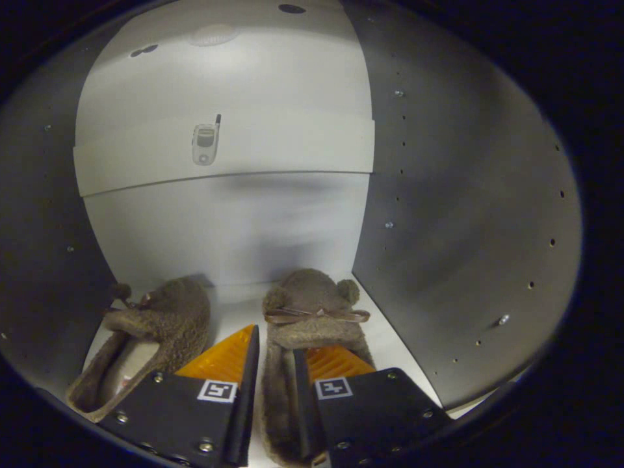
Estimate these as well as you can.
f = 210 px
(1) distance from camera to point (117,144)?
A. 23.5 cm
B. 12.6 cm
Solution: B
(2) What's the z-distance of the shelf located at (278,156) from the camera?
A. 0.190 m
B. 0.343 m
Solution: A
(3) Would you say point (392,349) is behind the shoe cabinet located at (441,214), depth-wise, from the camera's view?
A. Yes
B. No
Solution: A
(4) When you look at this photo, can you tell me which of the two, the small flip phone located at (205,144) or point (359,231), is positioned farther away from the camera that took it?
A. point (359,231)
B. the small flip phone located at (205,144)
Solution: A
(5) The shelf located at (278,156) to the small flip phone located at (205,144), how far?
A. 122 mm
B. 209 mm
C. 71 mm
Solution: C
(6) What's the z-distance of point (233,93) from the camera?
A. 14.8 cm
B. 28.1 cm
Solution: A
